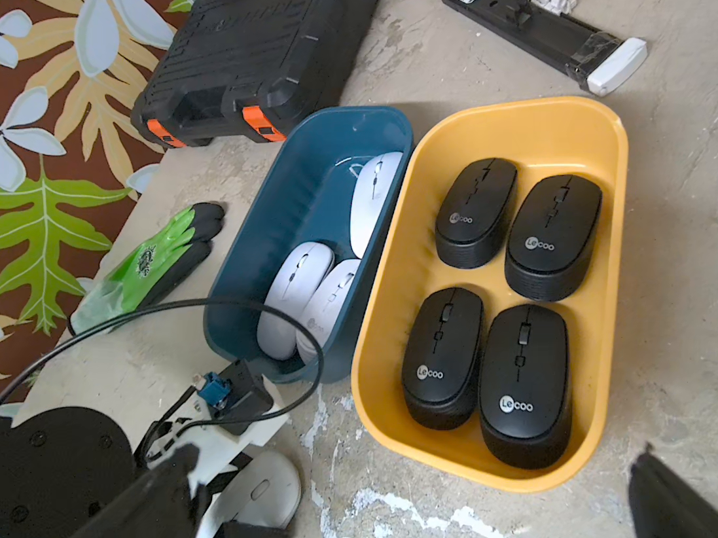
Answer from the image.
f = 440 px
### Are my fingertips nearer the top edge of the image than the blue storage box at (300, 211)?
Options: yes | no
no

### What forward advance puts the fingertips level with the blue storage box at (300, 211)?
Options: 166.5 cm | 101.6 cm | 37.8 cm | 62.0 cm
37.8 cm

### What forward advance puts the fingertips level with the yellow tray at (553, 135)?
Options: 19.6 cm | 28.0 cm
28.0 cm

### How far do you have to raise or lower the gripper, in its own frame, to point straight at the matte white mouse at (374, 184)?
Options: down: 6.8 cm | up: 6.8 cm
down: 6.8 cm

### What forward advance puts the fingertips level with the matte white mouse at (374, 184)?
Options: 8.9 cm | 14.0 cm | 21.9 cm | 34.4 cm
34.4 cm

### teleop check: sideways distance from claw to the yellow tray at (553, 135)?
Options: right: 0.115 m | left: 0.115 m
right: 0.115 m

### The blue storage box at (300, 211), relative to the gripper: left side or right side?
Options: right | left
left

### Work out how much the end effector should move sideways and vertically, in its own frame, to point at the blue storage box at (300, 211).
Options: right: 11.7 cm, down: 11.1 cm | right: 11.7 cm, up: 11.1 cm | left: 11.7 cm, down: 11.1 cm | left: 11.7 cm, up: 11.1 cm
left: 11.7 cm, down: 11.1 cm

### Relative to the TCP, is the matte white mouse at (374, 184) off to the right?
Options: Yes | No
No

